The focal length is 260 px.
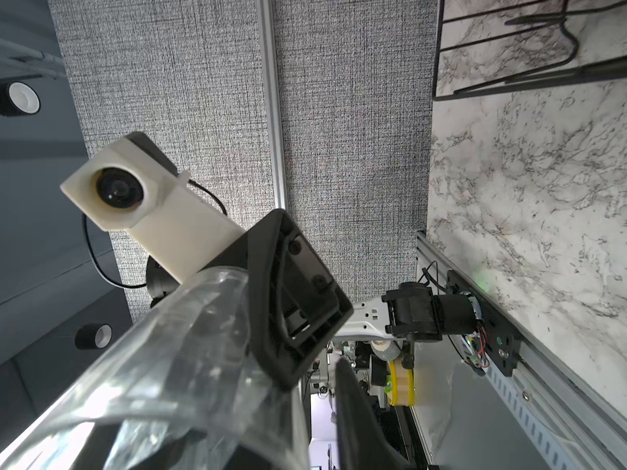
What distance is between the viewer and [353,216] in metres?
0.75

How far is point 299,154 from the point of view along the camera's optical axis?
2.347 ft

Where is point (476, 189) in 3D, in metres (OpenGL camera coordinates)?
(0.273, 0.072, -0.440)

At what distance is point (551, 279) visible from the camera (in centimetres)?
30.2

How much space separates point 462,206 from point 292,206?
1.414ft

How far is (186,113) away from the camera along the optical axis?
2.294 feet

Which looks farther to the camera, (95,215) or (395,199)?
(395,199)

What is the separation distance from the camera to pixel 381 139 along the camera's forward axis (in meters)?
0.69

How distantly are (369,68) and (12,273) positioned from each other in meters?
2.65

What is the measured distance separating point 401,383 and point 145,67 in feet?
3.73

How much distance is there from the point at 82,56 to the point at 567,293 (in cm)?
108.4

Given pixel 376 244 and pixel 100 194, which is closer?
pixel 100 194

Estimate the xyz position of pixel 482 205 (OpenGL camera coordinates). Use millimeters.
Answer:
(274, 46, -427)

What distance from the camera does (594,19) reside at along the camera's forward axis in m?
0.23

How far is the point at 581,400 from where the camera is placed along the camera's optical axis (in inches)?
10.84

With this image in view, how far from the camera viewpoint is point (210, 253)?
0.501 ft

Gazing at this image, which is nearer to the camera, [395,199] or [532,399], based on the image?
[532,399]
